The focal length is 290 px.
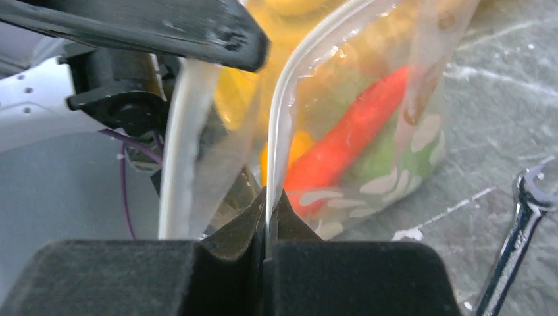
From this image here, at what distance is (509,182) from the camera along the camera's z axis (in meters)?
0.275

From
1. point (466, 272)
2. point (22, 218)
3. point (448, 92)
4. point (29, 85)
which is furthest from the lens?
point (22, 218)

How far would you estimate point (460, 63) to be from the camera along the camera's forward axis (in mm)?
299

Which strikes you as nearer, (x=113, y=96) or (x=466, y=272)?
(x=113, y=96)

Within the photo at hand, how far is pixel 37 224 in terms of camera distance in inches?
18.19

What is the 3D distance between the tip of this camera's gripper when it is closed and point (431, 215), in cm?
21.7

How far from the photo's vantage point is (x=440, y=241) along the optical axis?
0.287 m

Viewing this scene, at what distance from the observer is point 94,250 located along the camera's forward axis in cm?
3.3

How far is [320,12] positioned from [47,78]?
29.1 centimetres

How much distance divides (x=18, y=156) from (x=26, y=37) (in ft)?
0.679

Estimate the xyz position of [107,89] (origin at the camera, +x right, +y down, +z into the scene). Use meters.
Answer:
(-0.158, -0.060, 0.253)

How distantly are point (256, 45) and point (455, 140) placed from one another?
0.888 ft

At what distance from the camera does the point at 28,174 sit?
1.578ft

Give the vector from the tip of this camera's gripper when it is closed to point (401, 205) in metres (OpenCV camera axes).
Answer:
(0.130, 0.033, 0.153)

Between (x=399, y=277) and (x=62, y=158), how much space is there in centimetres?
56.7

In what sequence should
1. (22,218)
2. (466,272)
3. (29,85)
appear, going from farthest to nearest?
(22,218), (466,272), (29,85)

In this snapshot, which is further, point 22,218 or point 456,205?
point 22,218

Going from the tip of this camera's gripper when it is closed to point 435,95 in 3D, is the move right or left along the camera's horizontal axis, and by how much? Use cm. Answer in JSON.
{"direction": "right", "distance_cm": 16.8}

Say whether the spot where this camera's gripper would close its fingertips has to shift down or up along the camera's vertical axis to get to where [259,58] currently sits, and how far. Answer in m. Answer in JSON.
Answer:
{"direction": "up", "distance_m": 0.052}

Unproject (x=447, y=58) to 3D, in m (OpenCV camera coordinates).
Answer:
(0.174, -0.104, 0.300)

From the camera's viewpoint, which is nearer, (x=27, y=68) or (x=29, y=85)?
(x=29, y=85)

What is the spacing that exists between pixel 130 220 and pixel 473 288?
0.424m

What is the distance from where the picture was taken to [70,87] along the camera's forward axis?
254mm

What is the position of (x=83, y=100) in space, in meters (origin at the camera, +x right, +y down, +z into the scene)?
(-0.178, -0.050, 0.251)

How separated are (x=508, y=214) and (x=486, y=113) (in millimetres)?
101

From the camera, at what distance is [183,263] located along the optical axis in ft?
0.104

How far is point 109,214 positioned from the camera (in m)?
0.417
